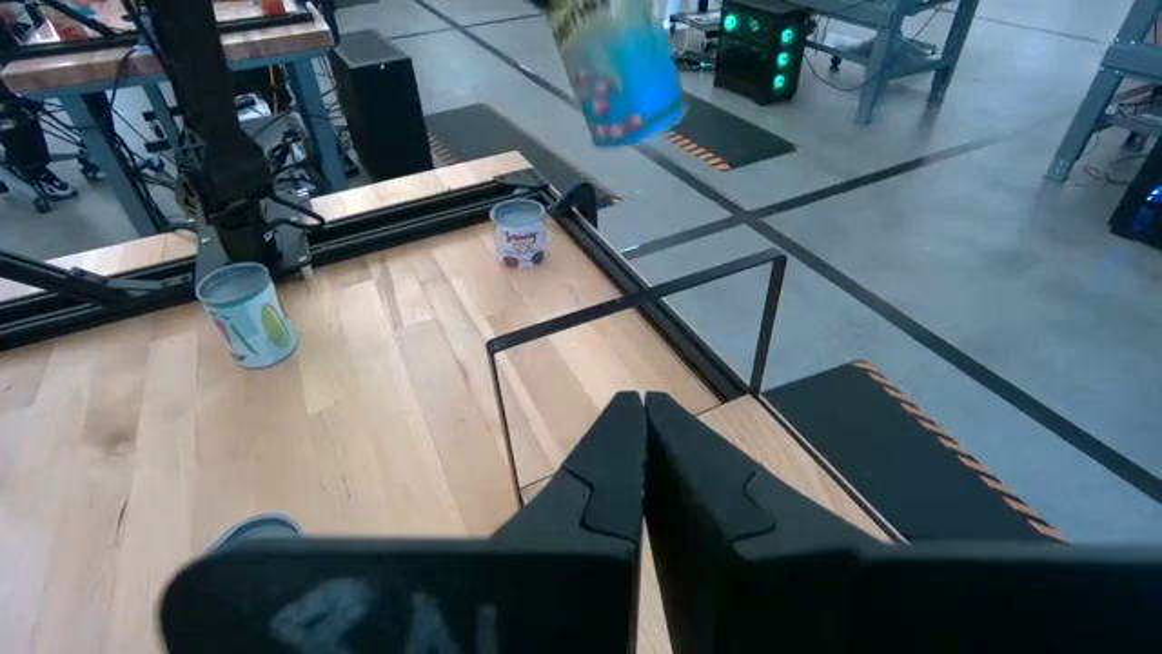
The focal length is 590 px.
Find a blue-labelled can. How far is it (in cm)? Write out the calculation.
Pixel: (607, 29)
Edges: (570, 81), (667, 45)
Apparent size = √((667 - 570)² + (81 - 45)²) = 103 px
Real size ≈ 6.4 cm
Depth = focal length × real size / apparent size = 590 × 6.4 / 103 = 36.7 cm
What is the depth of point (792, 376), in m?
1.729
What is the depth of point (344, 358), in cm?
58.8
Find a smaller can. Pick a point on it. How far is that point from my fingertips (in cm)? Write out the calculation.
Where the fingertips would meet: pixel (637, 422), depth ≈ 10.9 cm
Smaller can: pixel (518, 215), depth ≈ 69.7 cm
Ahead = object depth - fingertip depth = 69.7 - 10.9 = 58.8 cm
Right of the fingertips ≈ -8.5 cm
Down from the fingertips ≈ -14.6 cm
Straight-line distance = √(ahead² + right² + down²) = √(58.8² + (-8.5)² + (-14.6)²) = 61.2 cm
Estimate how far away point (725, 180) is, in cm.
271.0
